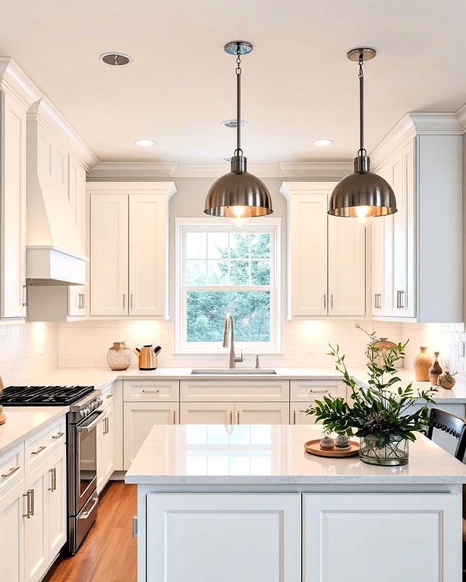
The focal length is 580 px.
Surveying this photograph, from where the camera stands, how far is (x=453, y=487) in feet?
7.06

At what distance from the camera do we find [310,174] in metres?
5.32

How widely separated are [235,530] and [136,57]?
2346mm

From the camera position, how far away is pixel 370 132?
4340mm

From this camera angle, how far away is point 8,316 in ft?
10.6

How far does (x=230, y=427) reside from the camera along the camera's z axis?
290 centimetres

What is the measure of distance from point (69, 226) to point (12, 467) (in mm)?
2028

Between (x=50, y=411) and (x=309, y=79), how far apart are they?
239cm

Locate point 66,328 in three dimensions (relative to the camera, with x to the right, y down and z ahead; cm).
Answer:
(-154, 35, 541)

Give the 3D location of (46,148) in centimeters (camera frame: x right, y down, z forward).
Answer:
(-125, -96, 393)

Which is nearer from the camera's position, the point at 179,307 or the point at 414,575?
the point at 414,575

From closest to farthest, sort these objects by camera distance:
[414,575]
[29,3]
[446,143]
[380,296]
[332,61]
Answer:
[414,575]
[29,3]
[332,61]
[446,143]
[380,296]

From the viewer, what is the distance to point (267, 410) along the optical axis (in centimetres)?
486

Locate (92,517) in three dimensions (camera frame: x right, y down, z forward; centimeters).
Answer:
(-94, 152, 391)

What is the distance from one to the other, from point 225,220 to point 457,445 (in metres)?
3.39

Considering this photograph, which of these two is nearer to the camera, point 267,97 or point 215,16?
point 215,16

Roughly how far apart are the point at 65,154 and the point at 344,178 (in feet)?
8.66

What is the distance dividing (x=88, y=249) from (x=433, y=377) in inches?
119

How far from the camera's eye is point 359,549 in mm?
2121

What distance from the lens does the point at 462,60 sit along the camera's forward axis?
311cm

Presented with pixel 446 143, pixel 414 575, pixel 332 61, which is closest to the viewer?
pixel 414 575

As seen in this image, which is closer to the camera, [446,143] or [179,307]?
[446,143]

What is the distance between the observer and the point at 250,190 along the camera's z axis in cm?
240
